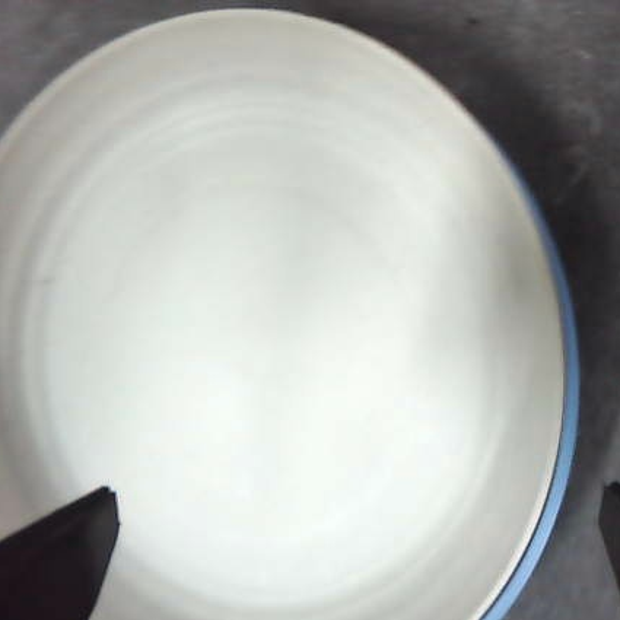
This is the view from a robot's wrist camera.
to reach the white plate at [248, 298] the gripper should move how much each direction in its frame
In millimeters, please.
Left by 38mm; up by 7mm; forward by 110mm.
